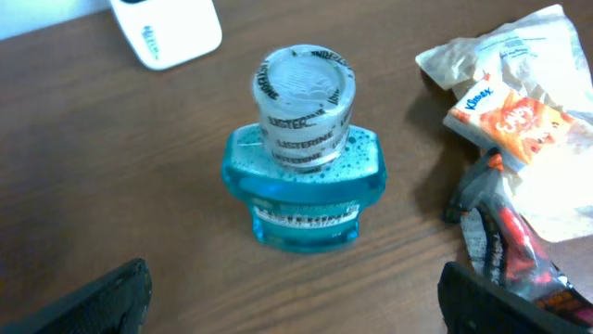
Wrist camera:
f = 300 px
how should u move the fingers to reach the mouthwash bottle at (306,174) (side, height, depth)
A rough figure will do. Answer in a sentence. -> Shift 0 cm to the right, 2 cm up and 3 cm forward.
